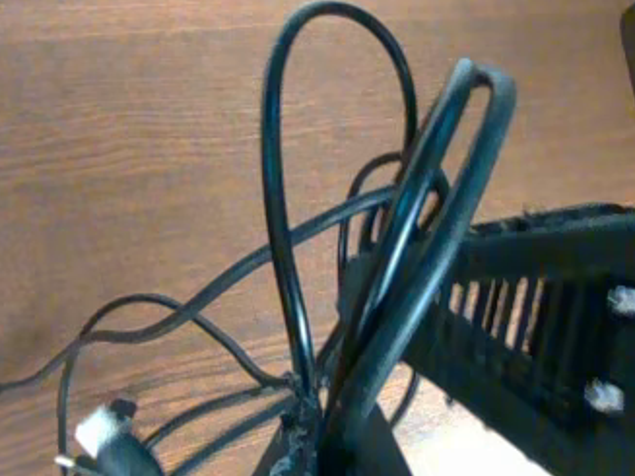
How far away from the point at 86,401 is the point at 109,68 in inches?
8.83

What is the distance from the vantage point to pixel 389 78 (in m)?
0.520

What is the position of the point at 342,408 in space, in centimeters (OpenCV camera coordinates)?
(0.4, 2.3, 8.7)

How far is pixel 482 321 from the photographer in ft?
0.486

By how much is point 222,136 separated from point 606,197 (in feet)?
1.142

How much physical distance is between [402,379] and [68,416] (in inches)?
8.45

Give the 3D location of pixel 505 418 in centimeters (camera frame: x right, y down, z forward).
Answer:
(4.2, 4.0, 14.1)

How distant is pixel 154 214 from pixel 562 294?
13.08 inches

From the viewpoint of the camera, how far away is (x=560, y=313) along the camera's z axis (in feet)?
0.440

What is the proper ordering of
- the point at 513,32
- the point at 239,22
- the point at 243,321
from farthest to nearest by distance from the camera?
1. the point at 513,32
2. the point at 239,22
3. the point at 243,321

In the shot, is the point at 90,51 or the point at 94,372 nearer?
the point at 94,372

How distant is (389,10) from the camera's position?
0.544 m

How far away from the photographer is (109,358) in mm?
389

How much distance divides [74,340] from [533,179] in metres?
0.381

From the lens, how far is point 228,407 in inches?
15.83

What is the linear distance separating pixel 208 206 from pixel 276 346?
10.6 cm

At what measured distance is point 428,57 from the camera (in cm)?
54.2

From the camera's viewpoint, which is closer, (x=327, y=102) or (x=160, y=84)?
(x=160, y=84)

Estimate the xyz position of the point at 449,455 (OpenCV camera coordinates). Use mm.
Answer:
(91, 150, 437)

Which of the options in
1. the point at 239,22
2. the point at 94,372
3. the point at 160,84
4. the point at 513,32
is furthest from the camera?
the point at 513,32

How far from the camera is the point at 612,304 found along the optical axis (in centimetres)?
12.7

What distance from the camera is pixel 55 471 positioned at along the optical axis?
0.363 metres

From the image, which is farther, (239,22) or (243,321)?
(239,22)
